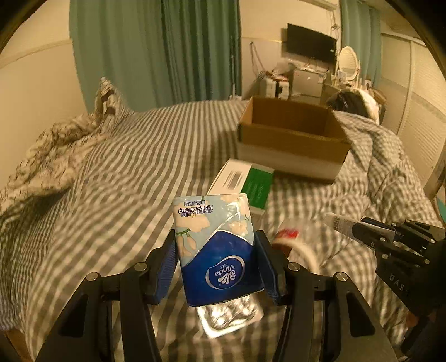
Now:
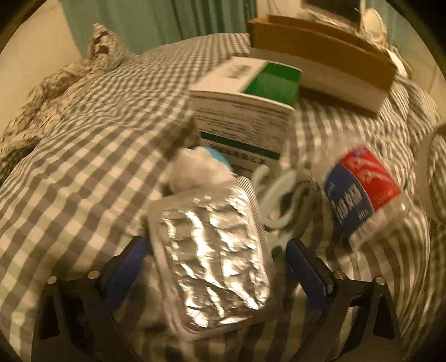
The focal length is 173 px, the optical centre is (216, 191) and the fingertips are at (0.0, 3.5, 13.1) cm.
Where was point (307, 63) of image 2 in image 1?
[279, 155]
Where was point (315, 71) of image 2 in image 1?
[285, 159]
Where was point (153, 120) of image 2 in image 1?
[171, 202]
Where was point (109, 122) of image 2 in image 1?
[137, 200]
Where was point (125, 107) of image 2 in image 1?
[143, 184]
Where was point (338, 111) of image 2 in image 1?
[301, 186]
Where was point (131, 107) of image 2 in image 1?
[149, 185]
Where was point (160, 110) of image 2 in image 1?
[172, 192]
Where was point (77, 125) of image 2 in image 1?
[110, 200]
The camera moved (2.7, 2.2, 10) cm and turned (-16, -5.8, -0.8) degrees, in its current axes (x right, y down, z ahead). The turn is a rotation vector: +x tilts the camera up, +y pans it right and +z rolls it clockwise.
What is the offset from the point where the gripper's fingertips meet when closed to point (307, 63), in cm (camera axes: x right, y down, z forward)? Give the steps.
Match in image 1: (279, 155)
Lens distortion: too large to triangulate
Estimated depth ≈ 15.3 cm
Right of the camera ≈ 11.7 cm
Down from the camera ≈ -16.4 cm
From the fingertips = (right, down, depth) - fingertips = (11.7, -16.4, 15.3) - (0.0, 3.5, 13.1) = (11.7, -19.9, 2.2) cm
Between the fingers? no
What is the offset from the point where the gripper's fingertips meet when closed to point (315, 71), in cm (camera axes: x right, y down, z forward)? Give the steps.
Match in image 1: (285, 159)
Lens distortion: too large to triangulate
Estimated depth ≈ 15.6 cm
Right of the camera ≈ 13.0 cm
Down from the camera ≈ -15.7 cm
From the fingertips = (right, down, depth) - fingertips = (13.0, -15.7, 15.6) - (0.0, 3.5, 13.1) = (13.0, -19.2, 2.5) cm
Between the fingers? no
